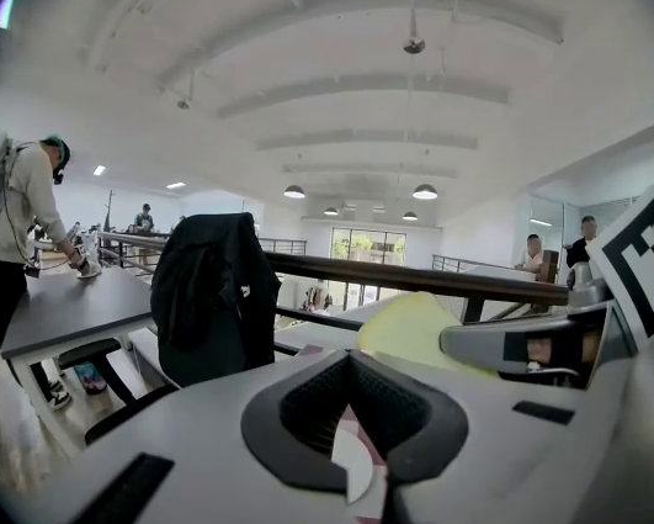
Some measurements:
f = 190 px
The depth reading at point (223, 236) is 0.51 m.
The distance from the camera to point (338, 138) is 3.97 m.
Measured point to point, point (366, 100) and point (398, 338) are 4.01 m apart.
